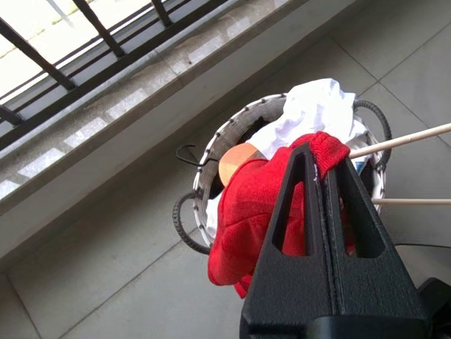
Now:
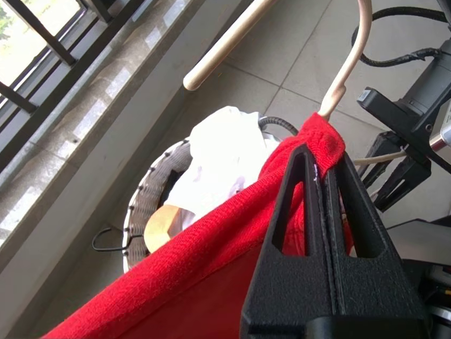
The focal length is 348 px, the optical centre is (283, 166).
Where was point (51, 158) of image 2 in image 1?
[166, 70]
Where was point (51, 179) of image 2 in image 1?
[160, 87]
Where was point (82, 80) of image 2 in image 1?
[213, 13]
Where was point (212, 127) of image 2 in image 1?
[310, 92]
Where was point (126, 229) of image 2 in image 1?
[207, 150]
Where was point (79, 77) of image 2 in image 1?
[212, 9]
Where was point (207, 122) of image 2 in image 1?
[306, 86]
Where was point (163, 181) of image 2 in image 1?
[250, 124]
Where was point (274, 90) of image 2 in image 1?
[371, 82]
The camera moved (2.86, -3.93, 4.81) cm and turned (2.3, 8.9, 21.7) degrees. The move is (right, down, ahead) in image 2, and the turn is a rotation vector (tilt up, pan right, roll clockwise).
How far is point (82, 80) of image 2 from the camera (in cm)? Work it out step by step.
Match in image 1: (213, 13)
Lens distortion: small
Without the rotation = (213, 13) rotated by (-2.3, -8.9, -21.7) degrees = (105, 69)
Parallax in x = 105 - 82 = 23 px
Pixels from centre = 105 - 283 = -178 px
Depth = (focal length * move right - pixels from centre * move ahead) / parallax = (348 * 2.86 - (-178) * 4.81) / 23 = (995.28 - (-856.18)) / 23 = 1851.46 / 23 = 80.5 cm
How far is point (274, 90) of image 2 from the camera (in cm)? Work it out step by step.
Match in image 1: (371, 82)
Lens distortion: small
Without the rotation = (371, 82) rotated by (-2.3, -8.9, -21.7) degrees = (283, 82)
Parallax in x = 283 - 274 = 9 px, too small to triangulate
Depth by eye ~ 111.1 cm
